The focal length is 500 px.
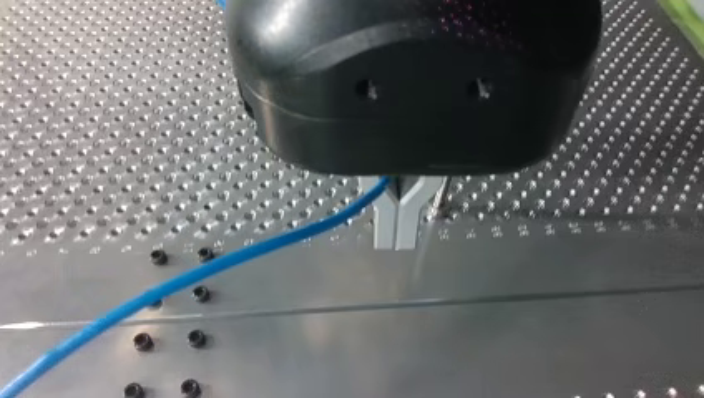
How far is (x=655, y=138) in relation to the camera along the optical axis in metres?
0.452

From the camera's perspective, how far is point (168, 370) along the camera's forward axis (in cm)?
28.9

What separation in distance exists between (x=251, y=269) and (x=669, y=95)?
43.5 centimetres

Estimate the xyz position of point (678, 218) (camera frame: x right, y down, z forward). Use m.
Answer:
(0.248, 0.003, 0.391)

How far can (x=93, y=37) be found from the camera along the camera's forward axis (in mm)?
495

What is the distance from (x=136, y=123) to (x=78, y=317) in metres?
0.179

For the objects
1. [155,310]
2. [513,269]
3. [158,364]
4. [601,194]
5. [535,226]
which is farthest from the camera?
[601,194]

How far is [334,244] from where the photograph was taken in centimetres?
35.4

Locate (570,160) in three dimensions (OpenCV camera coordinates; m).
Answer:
(0.178, -0.046, 0.425)

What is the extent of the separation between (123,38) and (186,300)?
0.312 meters

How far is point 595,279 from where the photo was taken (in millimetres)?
349

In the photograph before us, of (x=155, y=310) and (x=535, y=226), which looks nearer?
(x=155, y=310)

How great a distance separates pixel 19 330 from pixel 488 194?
0.328m

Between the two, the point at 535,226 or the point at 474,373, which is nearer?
the point at 474,373

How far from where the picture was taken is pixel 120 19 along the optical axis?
0.519 m

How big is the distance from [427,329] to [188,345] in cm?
14.5

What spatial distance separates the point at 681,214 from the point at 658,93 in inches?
6.35

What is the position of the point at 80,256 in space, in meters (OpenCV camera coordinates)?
(-0.183, 0.027, 0.335)

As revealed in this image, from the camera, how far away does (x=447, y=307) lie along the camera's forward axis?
0.328 metres

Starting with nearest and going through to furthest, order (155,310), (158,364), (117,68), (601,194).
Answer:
1. (158,364)
2. (155,310)
3. (601,194)
4. (117,68)

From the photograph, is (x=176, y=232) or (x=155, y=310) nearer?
(x=155, y=310)

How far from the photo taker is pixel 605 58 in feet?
1.735

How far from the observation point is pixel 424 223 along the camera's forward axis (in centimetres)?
37.2
